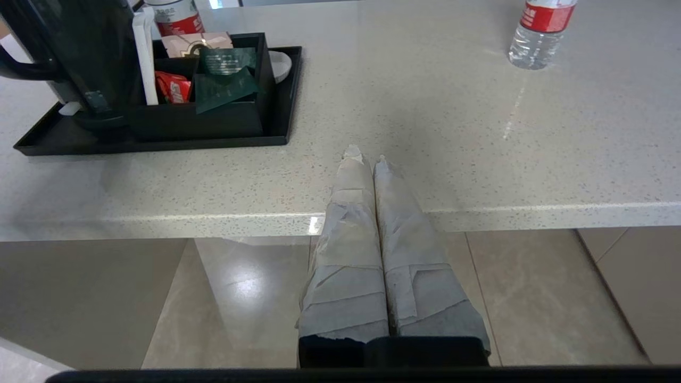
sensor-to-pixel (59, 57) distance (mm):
347
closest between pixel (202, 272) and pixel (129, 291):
pixel (129, 291)
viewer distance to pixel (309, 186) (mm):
346
